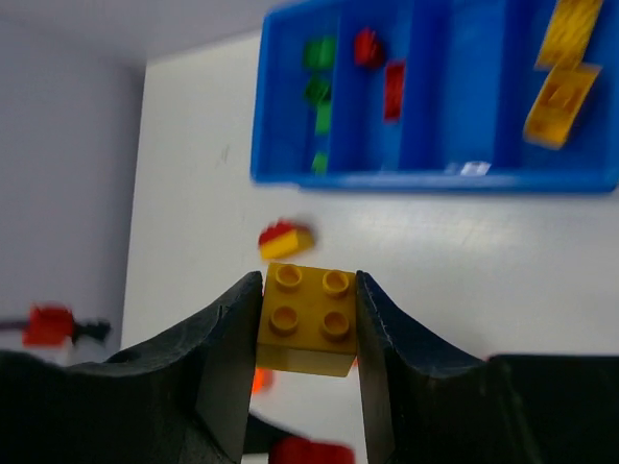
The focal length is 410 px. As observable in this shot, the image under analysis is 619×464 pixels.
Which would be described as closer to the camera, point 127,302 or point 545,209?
point 545,209

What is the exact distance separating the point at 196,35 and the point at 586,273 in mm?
611

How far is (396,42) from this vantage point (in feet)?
1.471

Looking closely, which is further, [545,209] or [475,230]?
[475,230]

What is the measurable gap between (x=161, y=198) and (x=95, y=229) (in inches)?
6.39

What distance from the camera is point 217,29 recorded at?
609 millimetres

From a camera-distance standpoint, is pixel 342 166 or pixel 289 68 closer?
pixel 342 166

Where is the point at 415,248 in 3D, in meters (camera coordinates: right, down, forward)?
(0.113, 0.018, 0.431)

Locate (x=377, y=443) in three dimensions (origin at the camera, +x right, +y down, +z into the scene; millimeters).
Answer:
(14, 43, 83)

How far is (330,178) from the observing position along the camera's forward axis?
0.397m

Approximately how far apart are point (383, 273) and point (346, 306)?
0.328 meters

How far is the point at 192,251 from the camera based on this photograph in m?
0.659

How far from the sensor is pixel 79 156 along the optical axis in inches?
29.24

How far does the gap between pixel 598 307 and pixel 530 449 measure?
0.379 meters

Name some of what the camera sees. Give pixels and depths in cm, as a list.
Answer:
- tray (429, 177): 33.7 cm
- yellow four-stud brick (306, 319): 13.0 cm

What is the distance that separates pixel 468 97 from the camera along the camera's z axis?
1.317 ft

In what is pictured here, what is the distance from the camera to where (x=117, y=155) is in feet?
2.611

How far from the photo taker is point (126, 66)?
796 mm
